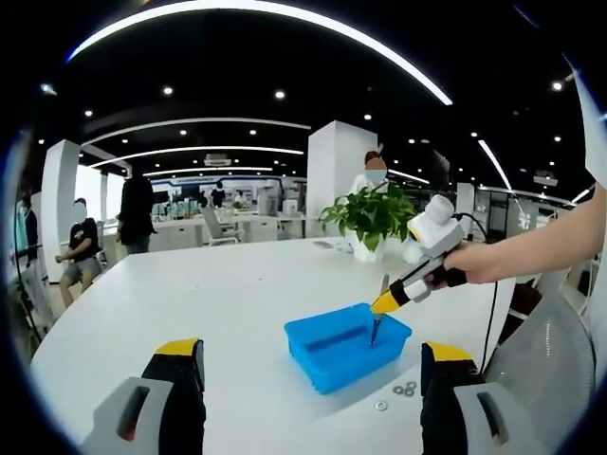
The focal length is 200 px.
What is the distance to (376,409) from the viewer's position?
0.592 feet

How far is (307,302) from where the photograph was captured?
1.567ft

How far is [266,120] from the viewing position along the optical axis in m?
3.209

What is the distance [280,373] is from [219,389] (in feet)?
0.308

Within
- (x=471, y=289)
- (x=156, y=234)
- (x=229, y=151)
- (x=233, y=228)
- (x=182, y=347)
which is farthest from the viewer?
(x=229, y=151)

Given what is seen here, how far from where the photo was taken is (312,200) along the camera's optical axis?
3788 mm

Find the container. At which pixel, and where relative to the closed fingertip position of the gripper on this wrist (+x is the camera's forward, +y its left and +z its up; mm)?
(332, 355), offset (173, -25, -117)

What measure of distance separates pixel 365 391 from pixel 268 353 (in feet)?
0.548

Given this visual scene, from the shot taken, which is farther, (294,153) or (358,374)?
(294,153)

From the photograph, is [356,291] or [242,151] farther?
[242,151]

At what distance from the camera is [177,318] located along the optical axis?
346 millimetres

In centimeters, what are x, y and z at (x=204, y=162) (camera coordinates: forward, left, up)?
(461.5, 308.5, 237.7)

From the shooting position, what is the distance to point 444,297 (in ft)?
1.570

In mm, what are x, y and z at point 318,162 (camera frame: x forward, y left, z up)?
(3508, -67, 1589)

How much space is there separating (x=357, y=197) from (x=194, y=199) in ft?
17.182

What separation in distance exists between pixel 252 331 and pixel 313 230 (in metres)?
3.467

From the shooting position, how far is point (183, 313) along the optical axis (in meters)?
0.371

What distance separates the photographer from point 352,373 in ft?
0.726

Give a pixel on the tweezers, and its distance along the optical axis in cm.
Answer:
(377, 318), 29.9 cm
